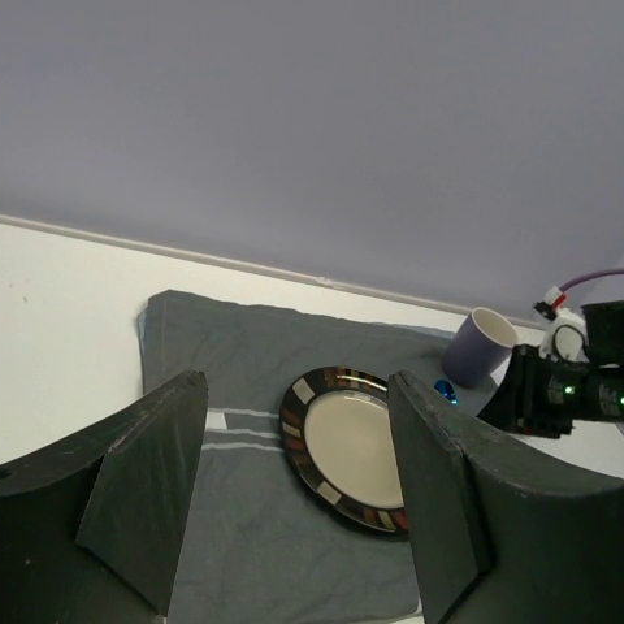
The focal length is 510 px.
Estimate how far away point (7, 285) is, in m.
0.582
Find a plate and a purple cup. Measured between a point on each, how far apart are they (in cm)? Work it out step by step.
Plate: at (337, 442), depth ~ 58.4 cm
Purple cup: at (485, 341), depth ~ 72.9 cm
Gap in the image plane ~ 24.4 cm
Depth gap = 72.9 - 58.4 = 14.5 cm
Total distance = sqrt(gap in the image plane**2 + depth gap**2) = sqrt(24.4**2 + 14.5**2) = 28.4 cm
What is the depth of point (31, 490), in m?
0.062
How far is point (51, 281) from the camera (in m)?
0.615
